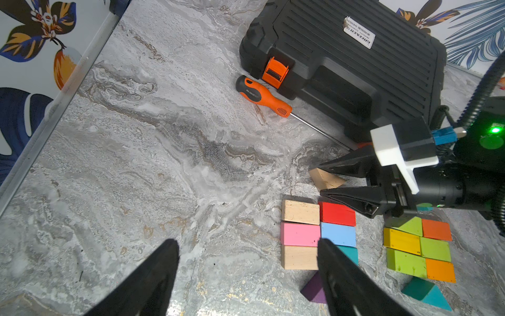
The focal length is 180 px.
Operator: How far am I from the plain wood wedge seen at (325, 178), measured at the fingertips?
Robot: 23 cm
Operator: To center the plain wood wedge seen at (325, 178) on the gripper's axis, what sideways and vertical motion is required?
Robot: 13 cm to the right; 8 cm down
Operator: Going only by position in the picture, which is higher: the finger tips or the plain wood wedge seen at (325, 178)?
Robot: the plain wood wedge seen at (325, 178)
